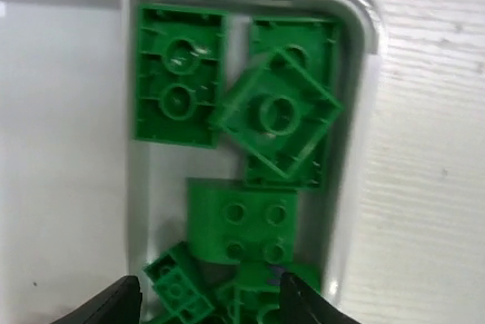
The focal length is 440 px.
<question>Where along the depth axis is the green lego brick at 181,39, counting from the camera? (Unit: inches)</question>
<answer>~6.1 in</answer>
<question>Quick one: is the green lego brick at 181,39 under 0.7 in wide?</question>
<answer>no</answer>
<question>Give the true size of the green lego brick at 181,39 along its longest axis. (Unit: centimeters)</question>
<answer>~4.7 cm</answer>
